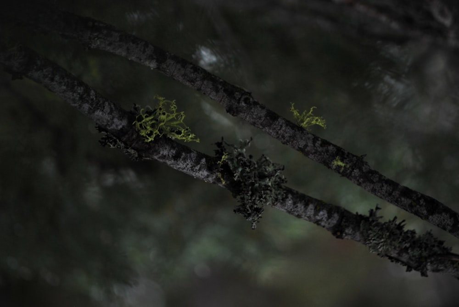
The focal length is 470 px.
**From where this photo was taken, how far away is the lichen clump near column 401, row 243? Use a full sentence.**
The lichen clump near column 401, row 243 appears at a camera distance of 0.287 m.

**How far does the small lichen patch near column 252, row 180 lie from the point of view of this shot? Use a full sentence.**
The estimated depth of the small lichen patch near column 252, row 180 from the camera is 0.262 m.

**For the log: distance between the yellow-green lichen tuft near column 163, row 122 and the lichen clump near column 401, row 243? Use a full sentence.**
Measured in 3D, the distance from the yellow-green lichen tuft near column 163, row 122 to the lichen clump near column 401, row 243 is 0.163 m.

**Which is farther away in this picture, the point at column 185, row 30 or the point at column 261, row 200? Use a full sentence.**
Given the point at column 185, row 30 and the point at column 261, row 200, the farther one from the lens is the point at column 185, row 30.

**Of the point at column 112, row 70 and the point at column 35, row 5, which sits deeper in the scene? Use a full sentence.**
When the point at column 112, row 70 and the point at column 35, row 5 are compared by camera distance, the farther is the point at column 112, row 70.

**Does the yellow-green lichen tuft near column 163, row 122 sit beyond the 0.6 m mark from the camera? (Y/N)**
N

